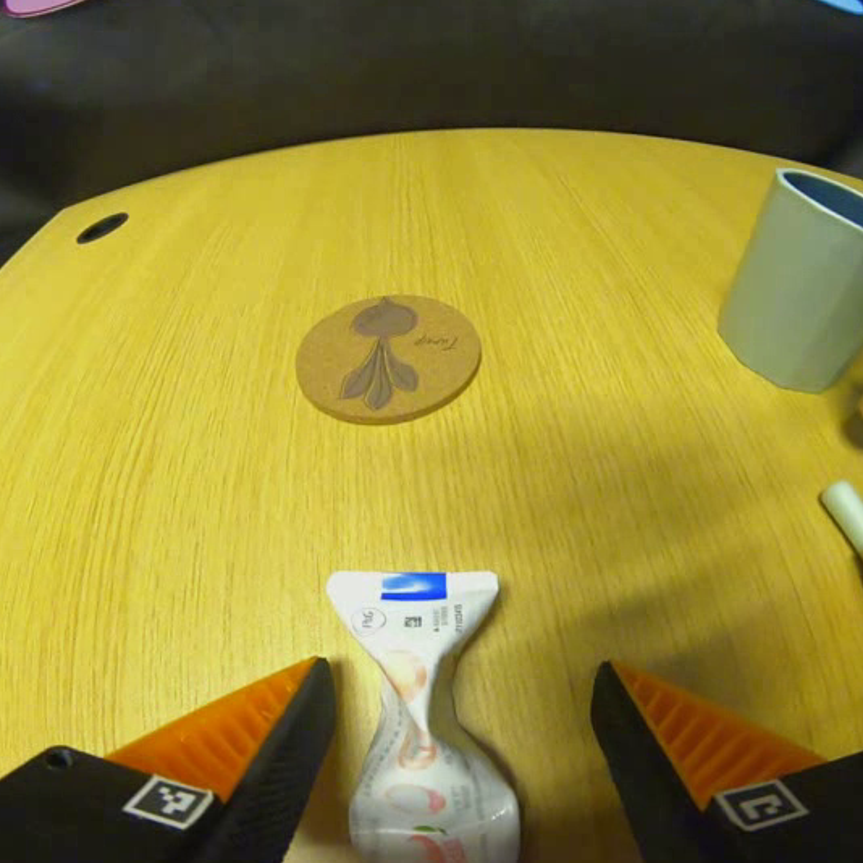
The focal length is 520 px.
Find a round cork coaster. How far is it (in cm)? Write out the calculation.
Location: (390, 356)
Opposite edges: (296, 359), (479, 359)
Size in pixels = 479 − 296 = 183 px
Real size ≈ 8.2 cm
Depth = focal length × real size / size in pixels = 520 × 8.2 / 183 = 23.3 cm
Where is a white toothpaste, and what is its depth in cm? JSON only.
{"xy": [433, 804], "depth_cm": 10.7}
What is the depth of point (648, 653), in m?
0.15
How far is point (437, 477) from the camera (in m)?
0.19
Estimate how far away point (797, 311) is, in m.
0.18
